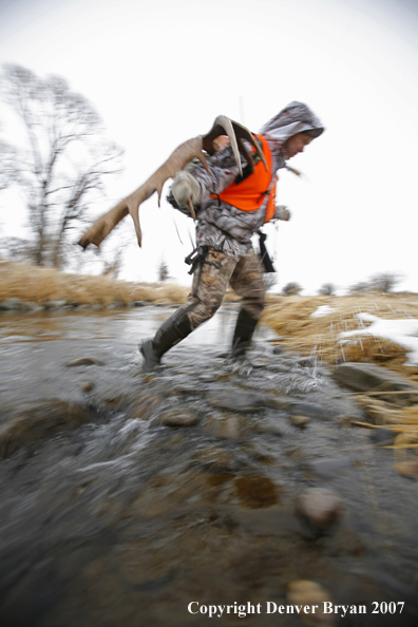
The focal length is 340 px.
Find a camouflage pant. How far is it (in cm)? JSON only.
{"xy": [219, 285], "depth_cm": 192.3}
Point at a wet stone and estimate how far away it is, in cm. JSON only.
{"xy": [235, 400], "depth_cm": 156.2}
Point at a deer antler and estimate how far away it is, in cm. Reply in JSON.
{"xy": [171, 172], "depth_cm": 161.4}
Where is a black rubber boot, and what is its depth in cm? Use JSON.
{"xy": [166, 338], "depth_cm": 200.2}
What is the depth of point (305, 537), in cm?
86.4
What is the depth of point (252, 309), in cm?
227.6
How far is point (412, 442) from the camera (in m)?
1.20
